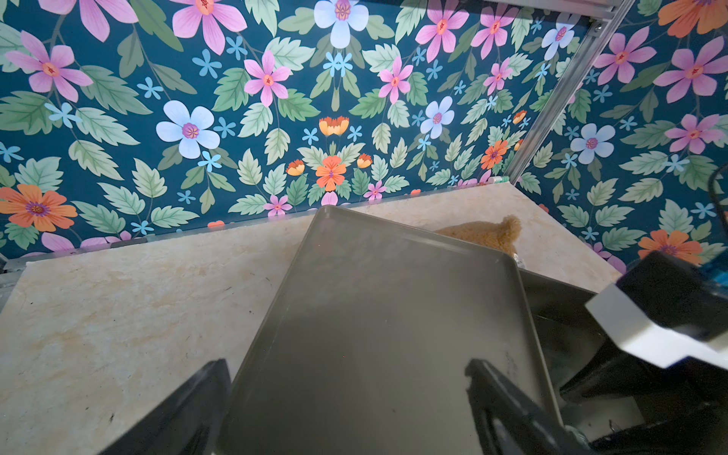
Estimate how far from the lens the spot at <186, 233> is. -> 20.1 in
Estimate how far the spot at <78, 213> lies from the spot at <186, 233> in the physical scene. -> 6.3 in
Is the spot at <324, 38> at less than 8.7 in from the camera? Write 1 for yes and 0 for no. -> 0
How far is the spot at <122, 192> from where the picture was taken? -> 17.2 in
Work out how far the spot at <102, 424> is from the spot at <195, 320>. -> 5.4 in
